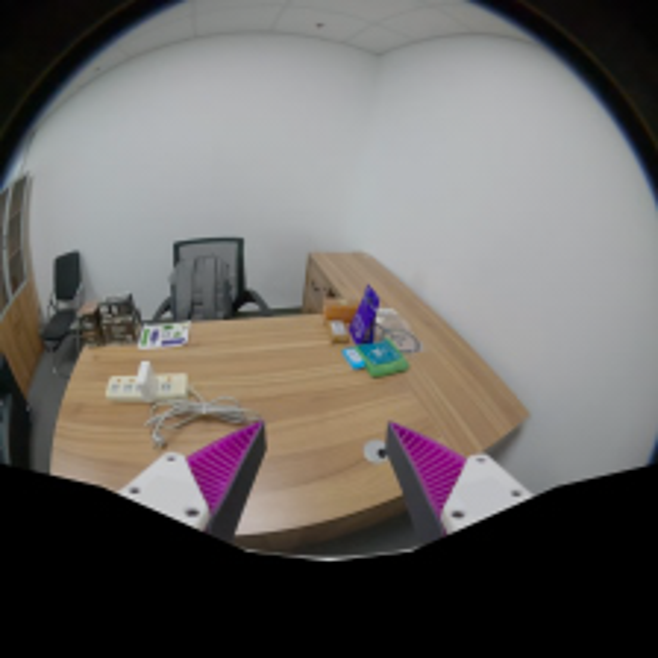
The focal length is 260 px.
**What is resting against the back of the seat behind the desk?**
A grey backpack

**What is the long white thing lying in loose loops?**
It is a coiled cable.

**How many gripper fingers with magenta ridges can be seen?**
There are two gripper fingers with magenta ridges.

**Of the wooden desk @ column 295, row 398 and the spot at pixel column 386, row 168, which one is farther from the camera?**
My answer is the spot at pixel column 386, row 168.

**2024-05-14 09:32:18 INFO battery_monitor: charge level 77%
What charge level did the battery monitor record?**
77%

